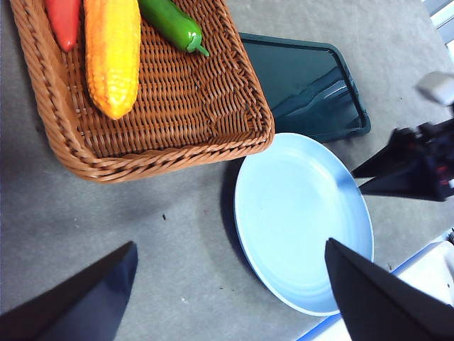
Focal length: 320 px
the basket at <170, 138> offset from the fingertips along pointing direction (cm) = 20.0
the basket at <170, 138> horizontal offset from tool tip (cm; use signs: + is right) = -6.1
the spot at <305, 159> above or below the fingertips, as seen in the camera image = above
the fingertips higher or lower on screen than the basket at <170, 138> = lower
